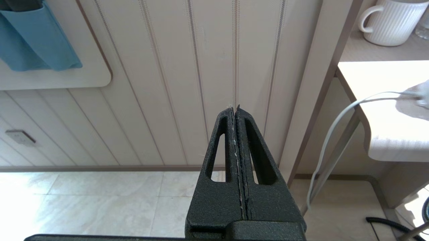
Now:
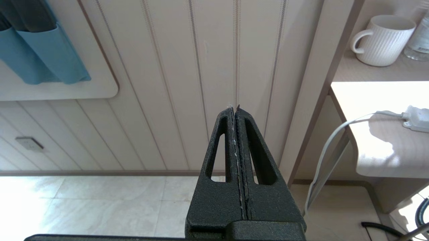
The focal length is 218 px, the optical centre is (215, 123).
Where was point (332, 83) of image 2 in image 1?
[339, 63]
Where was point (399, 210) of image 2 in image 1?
[405, 205]
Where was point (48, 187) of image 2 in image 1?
[41, 184]
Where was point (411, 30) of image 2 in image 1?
[425, 5]
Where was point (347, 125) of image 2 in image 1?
[357, 104]
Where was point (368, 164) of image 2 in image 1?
[382, 146]
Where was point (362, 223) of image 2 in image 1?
[366, 218]
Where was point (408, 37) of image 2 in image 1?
[420, 13]
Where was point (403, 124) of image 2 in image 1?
[416, 102]
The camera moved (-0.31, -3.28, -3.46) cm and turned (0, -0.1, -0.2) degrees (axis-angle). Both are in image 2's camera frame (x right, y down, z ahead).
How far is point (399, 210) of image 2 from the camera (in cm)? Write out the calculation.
Same point in image 1: (405, 205)
Lens distortion: small
Without the rotation = (405, 205) rotated by (0, 0.1, 0.2) degrees = (405, 206)
Parallax in x = 405 − 399 = 6 px, too small to triangulate
Depth by eye ≈ 90.5 cm
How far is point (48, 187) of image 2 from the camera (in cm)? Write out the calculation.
Same point in image 1: (41, 184)
Lens distortion: small
Without the rotation = (41, 184) rotated by (0, 0.1, 0.2) degrees = (41, 183)
Parallax in x = 41 − 48 = -7 px, too small to triangulate
Depth by eye ≈ 108.5 cm
